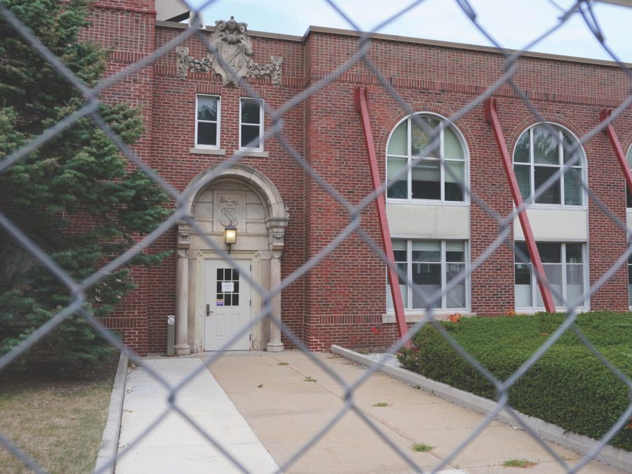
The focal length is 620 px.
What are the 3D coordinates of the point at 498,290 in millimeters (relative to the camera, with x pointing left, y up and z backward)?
(-4602, -1343, -15406)

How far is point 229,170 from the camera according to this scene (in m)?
14.1

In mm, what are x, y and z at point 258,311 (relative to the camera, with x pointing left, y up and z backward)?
(1413, -1823, -15245)

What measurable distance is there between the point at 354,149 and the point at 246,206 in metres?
2.99

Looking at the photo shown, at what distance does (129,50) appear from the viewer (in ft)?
45.2

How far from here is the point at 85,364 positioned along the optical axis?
1005 cm

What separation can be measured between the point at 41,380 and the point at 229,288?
5.69m

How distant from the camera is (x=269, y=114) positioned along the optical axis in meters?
1.08

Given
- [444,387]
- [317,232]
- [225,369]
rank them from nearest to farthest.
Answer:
[444,387] → [225,369] → [317,232]

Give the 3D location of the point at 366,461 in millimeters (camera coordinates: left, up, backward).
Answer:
(-492, -2189, -6039)

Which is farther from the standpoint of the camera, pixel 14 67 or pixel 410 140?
pixel 410 140

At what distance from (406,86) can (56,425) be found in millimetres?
11375

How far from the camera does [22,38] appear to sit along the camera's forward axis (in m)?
9.19

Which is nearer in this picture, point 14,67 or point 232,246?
point 14,67

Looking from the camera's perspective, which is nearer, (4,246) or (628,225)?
(4,246)

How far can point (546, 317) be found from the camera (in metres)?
11.1

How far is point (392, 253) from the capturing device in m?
13.9

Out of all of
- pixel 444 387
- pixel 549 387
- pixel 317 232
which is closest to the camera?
pixel 549 387

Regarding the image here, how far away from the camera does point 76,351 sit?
9902mm

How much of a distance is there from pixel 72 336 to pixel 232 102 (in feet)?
24.1

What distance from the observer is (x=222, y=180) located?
585 inches

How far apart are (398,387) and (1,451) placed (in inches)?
234

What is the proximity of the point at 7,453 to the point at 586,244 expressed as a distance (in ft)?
47.6
